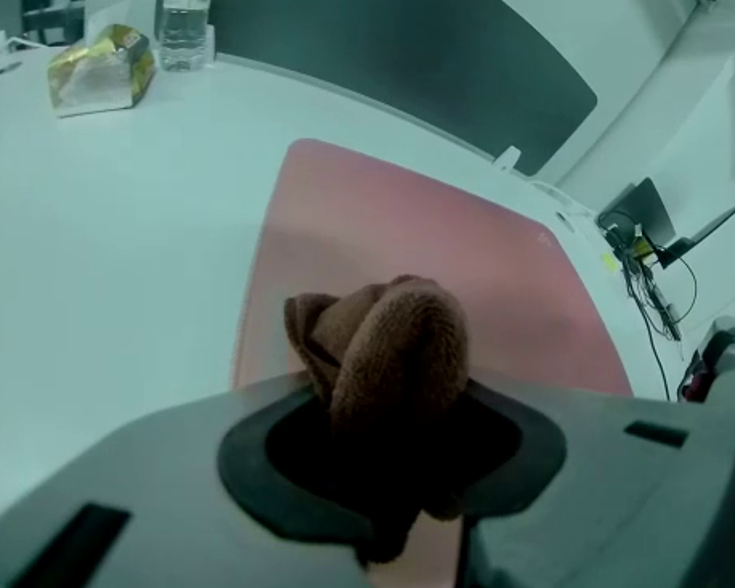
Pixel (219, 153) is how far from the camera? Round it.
17 centimeters.
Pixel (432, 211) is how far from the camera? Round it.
23 centimeters.
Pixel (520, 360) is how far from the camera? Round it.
18 centimeters.
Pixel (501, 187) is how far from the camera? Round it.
37 centimeters.
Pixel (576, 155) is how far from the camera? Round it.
62 centimeters.
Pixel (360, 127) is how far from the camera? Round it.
27 centimeters.
